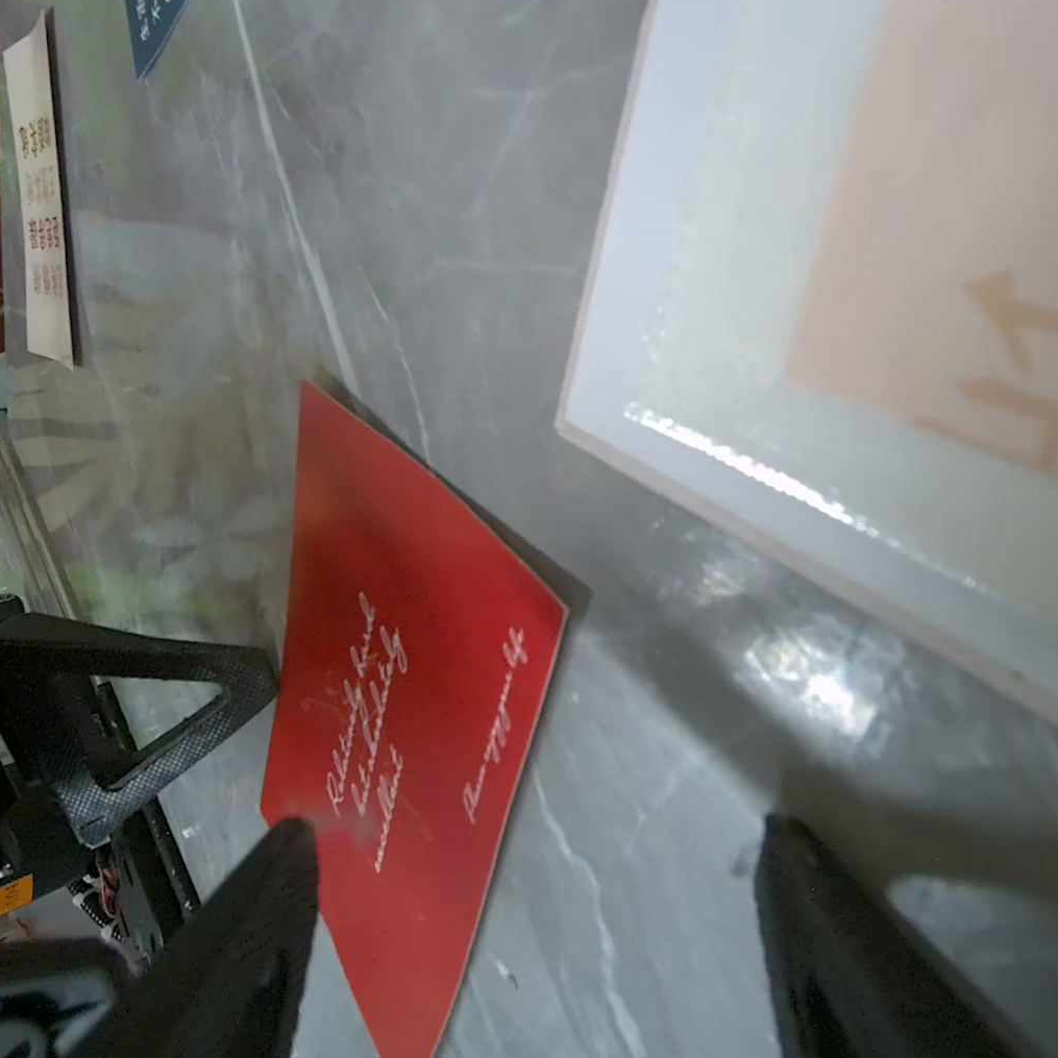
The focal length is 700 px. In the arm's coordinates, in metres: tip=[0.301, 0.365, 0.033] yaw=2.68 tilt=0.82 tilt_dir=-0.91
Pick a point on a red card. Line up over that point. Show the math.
Red card: pixel (424, 620)
Spot straight below the gripper: (648, 780)
Error right in the image ≈ -0.058 m
Error up in the image ≈ 0.010 m
Image right, in the arm's axes = (cos(yaw), sin(yaw)) = (cos(2.68), sin(2.68)) = (-0.895, 0.445)
Image up, in the arm's axes = (-sin(yaw), cos(yaw)) = (-0.445, -0.895)
Move = error right * image right + error up * image up = -0.058 * (-0.895, 0.445) + 0.010 * (-0.445, -0.895) = (0.047, -0.035) m
New position = tip + move = (0.301, 0.365) + (0.047, -0.035) = (0.348, 0.330) m
Distance to move = sqrt(0.047^2 + (-0.035)^2) = 0.059 m
Already lined up (within 0.02 m)? 0.059 >= 0.02, so no
